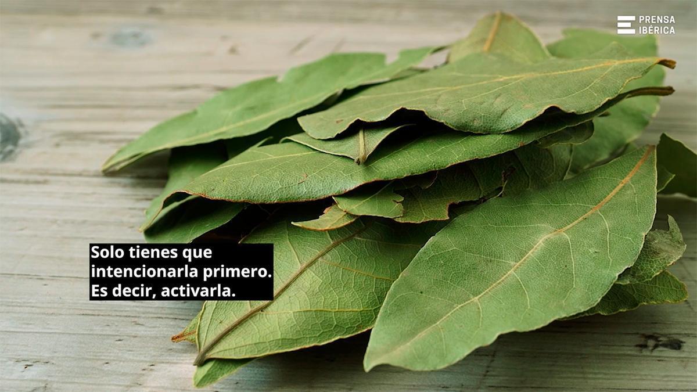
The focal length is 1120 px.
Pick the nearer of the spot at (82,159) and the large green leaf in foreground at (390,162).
the large green leaf in foreground at (390,162)

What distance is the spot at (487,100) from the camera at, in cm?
about 20.0 cm

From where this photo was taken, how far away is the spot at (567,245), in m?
about 0.186 m

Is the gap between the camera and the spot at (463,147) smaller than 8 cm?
no

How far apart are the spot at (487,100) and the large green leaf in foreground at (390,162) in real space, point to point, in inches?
about 0.9 in

